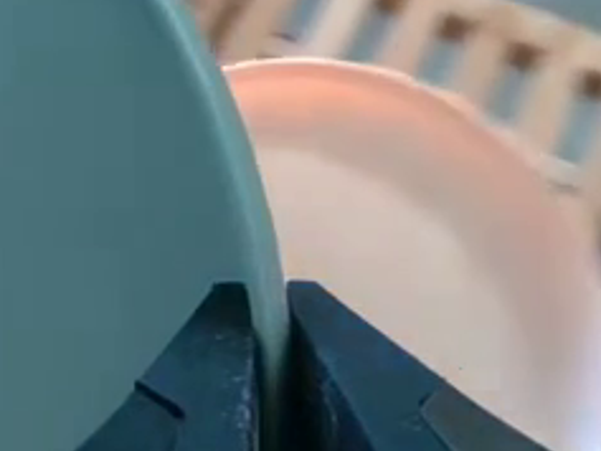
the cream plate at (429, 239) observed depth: 28.6 cm
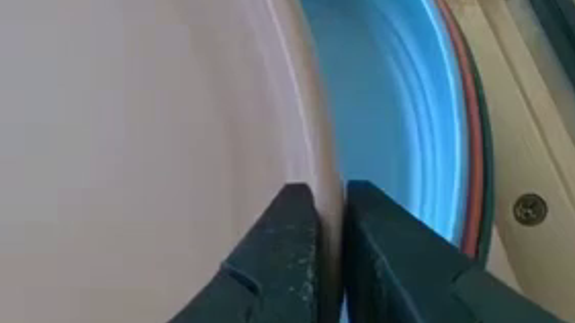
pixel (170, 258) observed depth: 14.0 cm
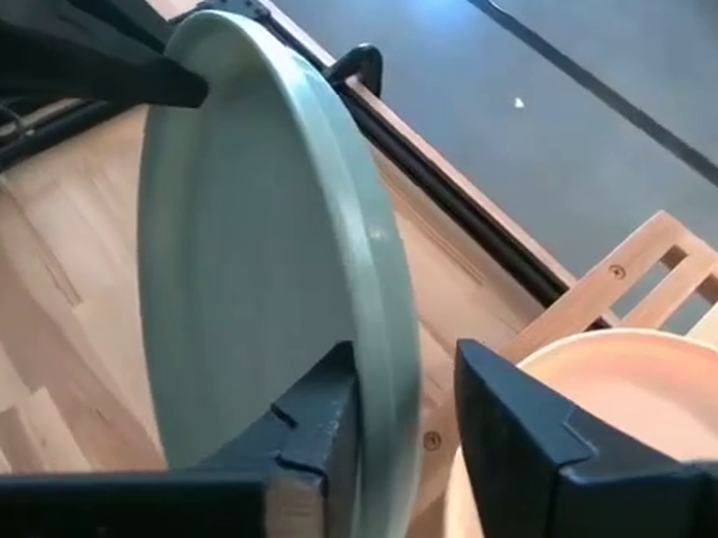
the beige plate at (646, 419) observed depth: 24.9 cm
